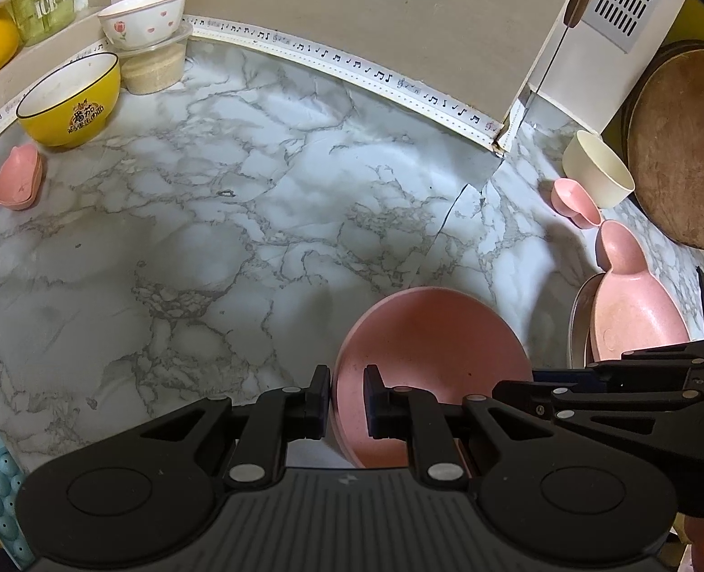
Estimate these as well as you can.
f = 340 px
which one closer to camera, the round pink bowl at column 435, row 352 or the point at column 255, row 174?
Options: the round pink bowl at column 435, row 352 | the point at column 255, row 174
the round pink bowl at column 435, row 352
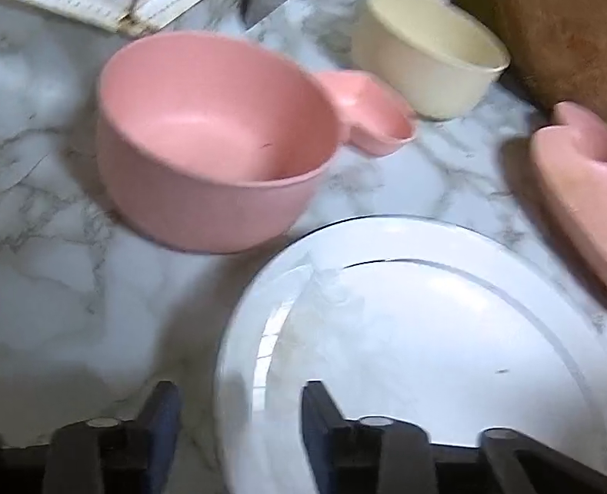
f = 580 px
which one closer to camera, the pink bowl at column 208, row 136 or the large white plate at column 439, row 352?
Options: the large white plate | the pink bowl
the large white plate
